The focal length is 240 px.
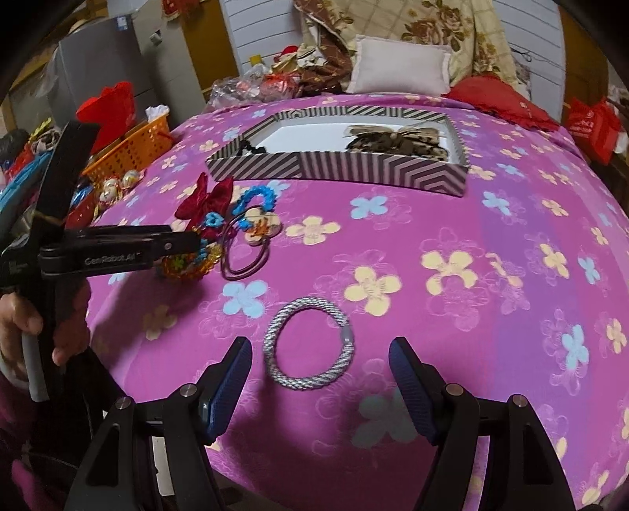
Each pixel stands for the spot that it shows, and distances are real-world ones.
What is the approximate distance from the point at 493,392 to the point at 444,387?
0.072 m

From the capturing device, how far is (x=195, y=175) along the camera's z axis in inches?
14.17

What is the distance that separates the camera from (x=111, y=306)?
0.652ft

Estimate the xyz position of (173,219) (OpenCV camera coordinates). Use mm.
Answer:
(-191, -79, 276)

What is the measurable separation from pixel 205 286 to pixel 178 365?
7.1cm

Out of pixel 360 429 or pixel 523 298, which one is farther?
pixel 523 298

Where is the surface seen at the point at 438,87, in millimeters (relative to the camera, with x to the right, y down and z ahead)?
(459, -723, 610)

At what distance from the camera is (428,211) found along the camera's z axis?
204 millimetres

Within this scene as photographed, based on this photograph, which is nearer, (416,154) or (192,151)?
(416,154)

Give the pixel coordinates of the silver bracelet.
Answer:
(311,348)

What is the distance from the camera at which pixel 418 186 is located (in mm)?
222

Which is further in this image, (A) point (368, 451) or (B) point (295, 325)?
(B) point (295, 325)

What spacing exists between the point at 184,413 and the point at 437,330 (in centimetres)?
14.0

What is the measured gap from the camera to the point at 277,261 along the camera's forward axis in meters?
0.193

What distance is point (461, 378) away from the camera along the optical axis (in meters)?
0.114

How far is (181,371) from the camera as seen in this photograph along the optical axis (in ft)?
0.474

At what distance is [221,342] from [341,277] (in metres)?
0.097

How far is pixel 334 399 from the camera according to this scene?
0.401ft
